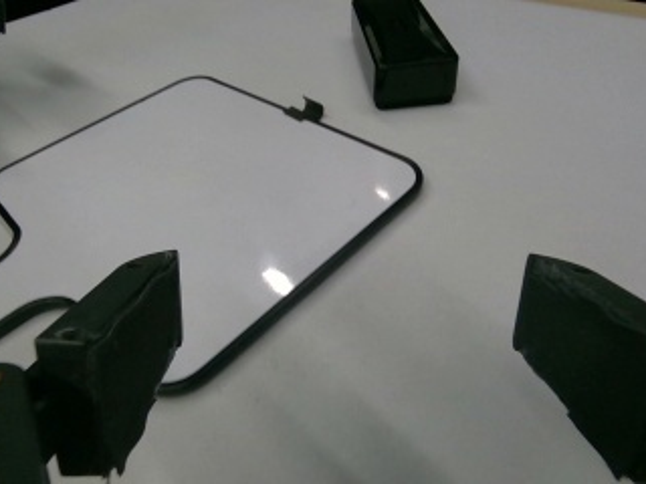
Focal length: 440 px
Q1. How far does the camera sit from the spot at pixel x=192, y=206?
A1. It's roughly 21.5 centimetres from the lens.

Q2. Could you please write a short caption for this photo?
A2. Two dark gripper fingers reach over a pale surface with a black-edged white board and a black oblong object.

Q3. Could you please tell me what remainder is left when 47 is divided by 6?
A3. A remainder of 5

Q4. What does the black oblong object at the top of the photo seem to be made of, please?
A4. It seems to be made of shiny plastic.

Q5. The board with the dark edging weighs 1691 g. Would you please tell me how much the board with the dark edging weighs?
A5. 1691 g

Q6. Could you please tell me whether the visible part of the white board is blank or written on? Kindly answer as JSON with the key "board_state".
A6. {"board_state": "blank"}

